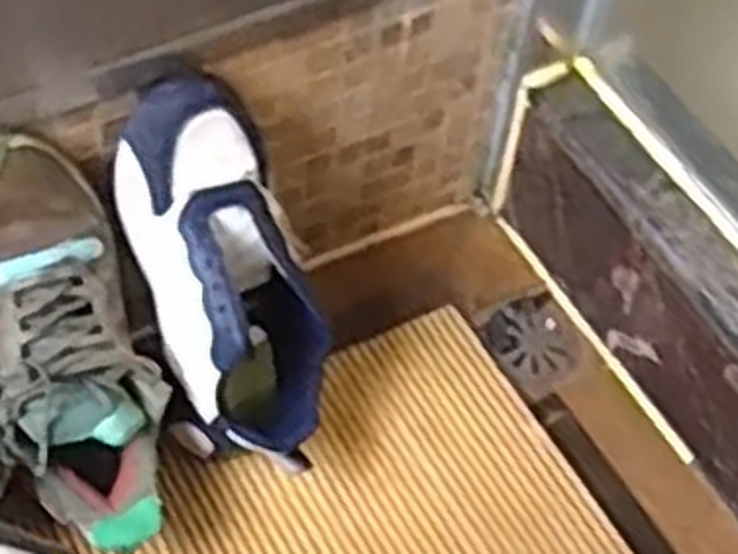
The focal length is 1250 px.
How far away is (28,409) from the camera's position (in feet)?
2.599

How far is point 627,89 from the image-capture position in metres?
1.028

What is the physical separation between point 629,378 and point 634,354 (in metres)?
0.025

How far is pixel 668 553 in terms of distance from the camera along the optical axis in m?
0.948

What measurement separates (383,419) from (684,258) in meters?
0.258

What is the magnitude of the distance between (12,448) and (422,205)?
456mm

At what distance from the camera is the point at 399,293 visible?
1104 millimetres

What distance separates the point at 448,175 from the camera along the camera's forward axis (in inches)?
43.38

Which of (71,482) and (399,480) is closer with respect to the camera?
(71,482)

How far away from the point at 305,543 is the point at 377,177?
1.040 feet

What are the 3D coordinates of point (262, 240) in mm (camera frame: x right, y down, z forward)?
(-75, -25, 877)

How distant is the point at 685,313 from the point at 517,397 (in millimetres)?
152

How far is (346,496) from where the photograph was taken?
93.5cm

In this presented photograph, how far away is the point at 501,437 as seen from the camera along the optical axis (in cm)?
98.1

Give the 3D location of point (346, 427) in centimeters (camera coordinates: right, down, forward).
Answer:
(-1.8, 11.7, 96.9)

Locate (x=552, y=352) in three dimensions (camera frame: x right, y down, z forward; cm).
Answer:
(15.4, 6.4, 105.6)

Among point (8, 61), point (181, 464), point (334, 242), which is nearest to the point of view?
point (8, 61)

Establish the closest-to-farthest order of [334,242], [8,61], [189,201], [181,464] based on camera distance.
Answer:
[8,61] → [189,201] → [181,464] → [334,242]

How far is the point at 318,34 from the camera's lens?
34.82 inches

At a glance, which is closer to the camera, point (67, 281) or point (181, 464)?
point (67, 281)

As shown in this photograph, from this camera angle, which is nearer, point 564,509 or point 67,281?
point 67,281

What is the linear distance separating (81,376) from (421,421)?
0.292 m

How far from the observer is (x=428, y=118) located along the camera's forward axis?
3.412 ft
